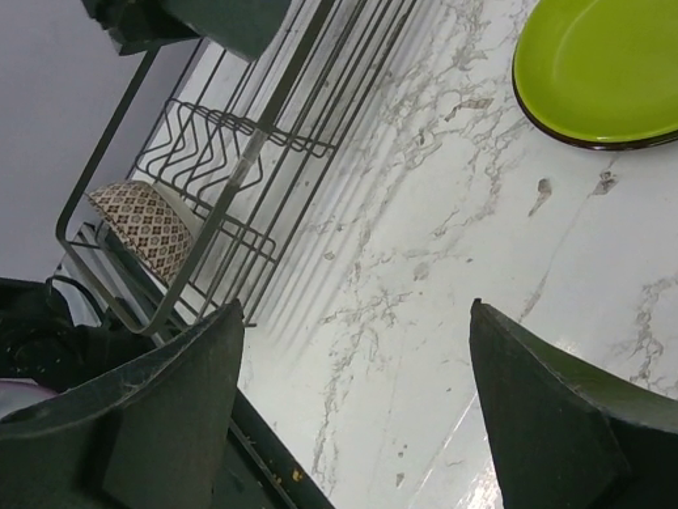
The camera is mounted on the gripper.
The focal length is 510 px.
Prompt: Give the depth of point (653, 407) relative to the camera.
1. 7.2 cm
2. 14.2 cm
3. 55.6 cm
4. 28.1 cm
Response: 1

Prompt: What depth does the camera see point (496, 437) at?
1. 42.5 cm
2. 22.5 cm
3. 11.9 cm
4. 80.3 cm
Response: 3

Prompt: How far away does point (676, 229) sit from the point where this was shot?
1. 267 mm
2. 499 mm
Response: 1

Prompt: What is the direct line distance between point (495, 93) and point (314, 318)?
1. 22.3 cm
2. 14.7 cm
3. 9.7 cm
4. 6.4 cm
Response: 1

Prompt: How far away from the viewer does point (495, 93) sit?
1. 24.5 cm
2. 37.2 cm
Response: 2

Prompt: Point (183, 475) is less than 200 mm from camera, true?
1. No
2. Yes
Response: 2

